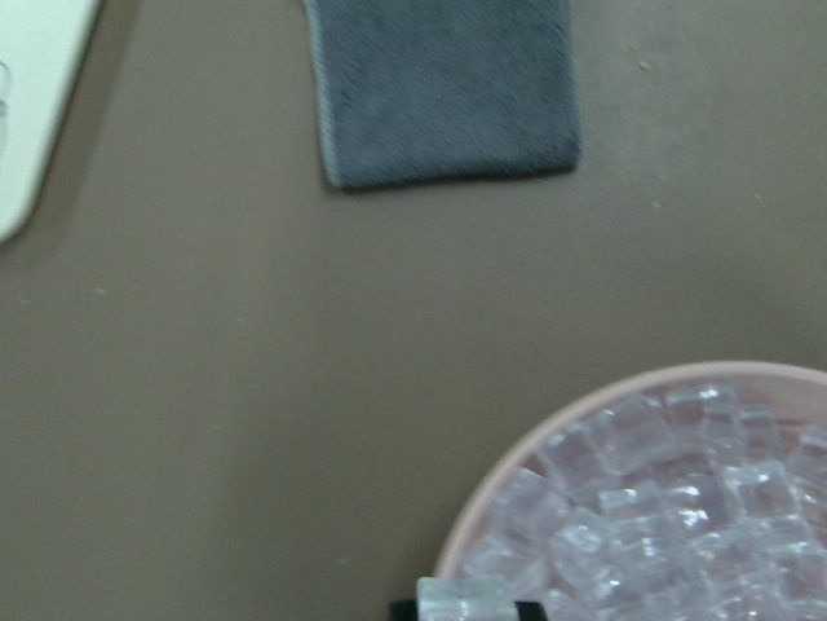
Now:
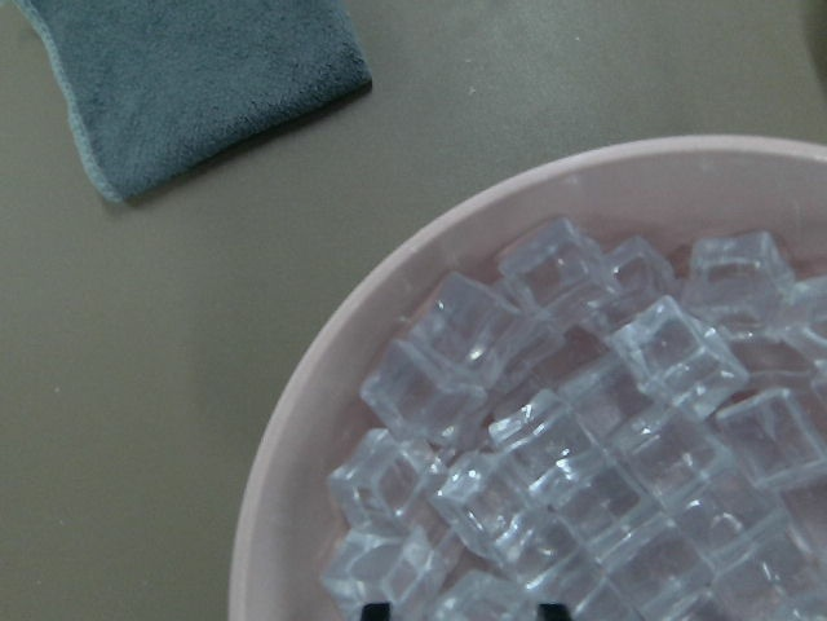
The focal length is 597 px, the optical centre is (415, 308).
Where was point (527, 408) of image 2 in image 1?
[633, 491]
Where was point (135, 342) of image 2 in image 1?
[313, 305]
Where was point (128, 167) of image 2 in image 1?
[358, 164]
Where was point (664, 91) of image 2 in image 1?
[808, 266]
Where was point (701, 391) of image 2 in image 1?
[766, 528]
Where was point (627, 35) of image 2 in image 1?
[797, 208]
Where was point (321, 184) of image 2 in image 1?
[507, 234]
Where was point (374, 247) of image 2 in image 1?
[532, 303]
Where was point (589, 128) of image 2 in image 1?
[738, 273]
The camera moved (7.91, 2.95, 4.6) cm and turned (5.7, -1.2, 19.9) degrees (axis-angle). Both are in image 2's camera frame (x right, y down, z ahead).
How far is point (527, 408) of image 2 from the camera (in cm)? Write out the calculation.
Same point in image 1: (633, 491)
Lens distortion: small
With the camera's turn undone = (633, 491) rotated by (-5.7, 1.2, -19.9) degrees = (716, 467)
Parallax in x = 716 - 527 = 189 px
Pixels from centre = 716 - 415 = 301 px
Depth = (focal length * move right - pixels from centre * move ahead) / parallax = (597 * 7.91 - 301 * 4.6) / 189 = (4722.27 - 1384.6) / 189 = 3337.67 / 189 = 17.7 cm
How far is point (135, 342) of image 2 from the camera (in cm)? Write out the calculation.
Same point in image 1: (313, 305)
Lens distortion: small
With the camera's turn undone = (313, 305) rotated by (-5.7, 1.2, -19.9) degrees = (340, 396)
Parallax in x = 340 - 135 = 205 px
Pixels from centre = 340 - 415 = -75 px
Depth = (focal length * move right - pixels from centre * move ahead) / parallax = (597 * 7.91 - (-75) * 4.6) / 205 = (4722.27 - (-345)) / 205 = 5067.27 / 205 = 24.7 cm
